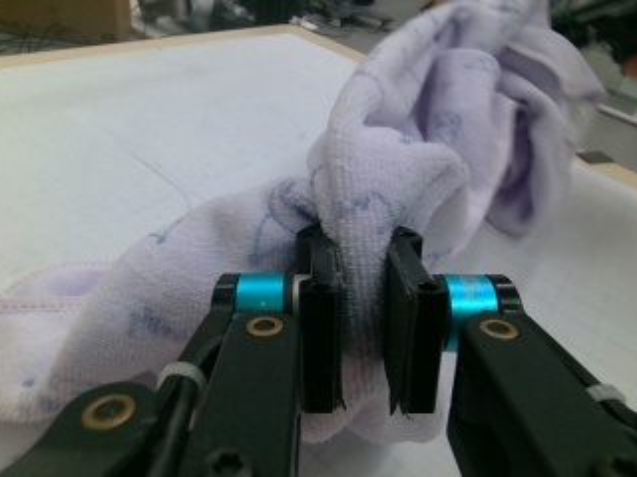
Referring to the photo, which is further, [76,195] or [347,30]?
[347,30]

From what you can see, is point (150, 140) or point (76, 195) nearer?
point (76, 195)

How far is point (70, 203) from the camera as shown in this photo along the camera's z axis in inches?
8.96

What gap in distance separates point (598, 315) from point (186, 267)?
0.797 ft

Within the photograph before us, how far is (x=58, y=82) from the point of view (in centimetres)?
32.8

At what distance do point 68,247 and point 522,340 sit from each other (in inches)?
8.05

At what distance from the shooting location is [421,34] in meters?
0.166

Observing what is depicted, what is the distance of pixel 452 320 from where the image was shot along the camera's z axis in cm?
7.8

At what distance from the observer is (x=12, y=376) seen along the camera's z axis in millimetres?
114

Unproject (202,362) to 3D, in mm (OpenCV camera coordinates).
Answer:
(-18, 19, 67)

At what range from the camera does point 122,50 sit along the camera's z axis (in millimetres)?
422

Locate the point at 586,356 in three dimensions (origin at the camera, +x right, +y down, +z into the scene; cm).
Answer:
(13.7, 6.1, 22.1)

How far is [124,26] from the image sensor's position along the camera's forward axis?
2.044 meters

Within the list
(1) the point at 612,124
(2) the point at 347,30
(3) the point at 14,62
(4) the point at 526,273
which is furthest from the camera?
(2) the point at 347,30

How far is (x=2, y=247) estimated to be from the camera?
0.643 feet

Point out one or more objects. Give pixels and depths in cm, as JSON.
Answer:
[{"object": "cloth", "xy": [448, 120], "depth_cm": 16.9}]

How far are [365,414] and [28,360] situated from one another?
94 millimetres

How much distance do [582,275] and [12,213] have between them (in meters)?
0.329
